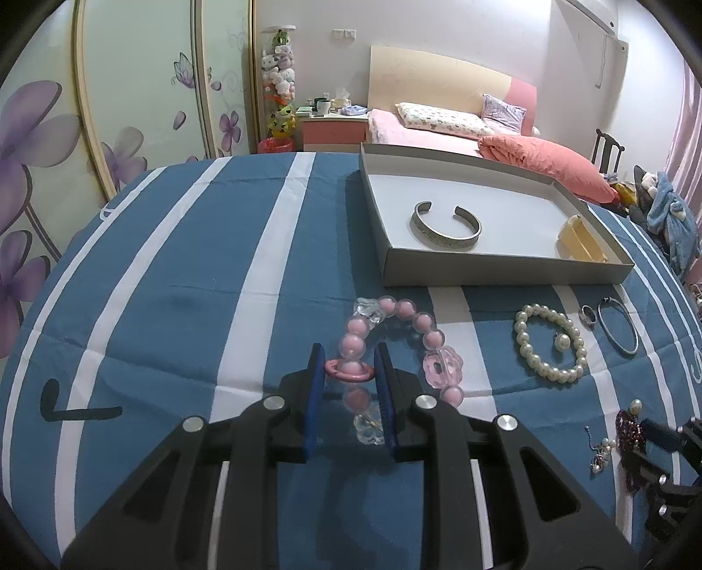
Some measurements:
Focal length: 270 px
[request] Which object has the greater depth, point (535, 371) or point (210, 149)?
1) point (210, 149)
2) point (535, 371)
[reply] 1)
[request] What's the camera depth reading for point (384, 190)?
1) 0.28m
2) 0.73m
3) 0.45m
4) 0.17m
[reply] 1)
[request] What's the range from the camera to point (487, 74)?
1) 2.16m
2) 0.94m
3) 3.29m
4) 1.42m
[reply] 4)
[request] What distance separates point (414, 124) from point (210, 149)?
1) 1.23m
2) 9.50m
3) 4.80m
4) 2.43m
[reply] 1)
[request] From the camera's point of view, is point (344, 75) more than 0.75m away?
1) Yes
2) No
[reply] 1)
